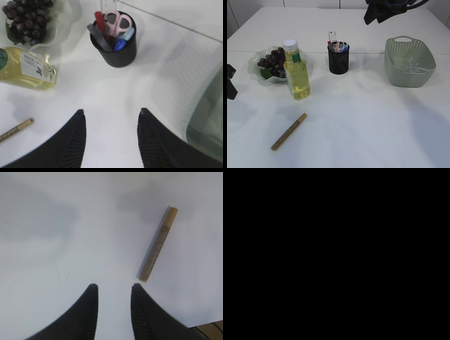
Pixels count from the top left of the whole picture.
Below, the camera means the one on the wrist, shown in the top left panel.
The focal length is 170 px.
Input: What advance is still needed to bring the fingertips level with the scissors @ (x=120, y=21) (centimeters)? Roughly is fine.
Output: 22
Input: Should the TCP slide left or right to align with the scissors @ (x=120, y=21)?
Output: right
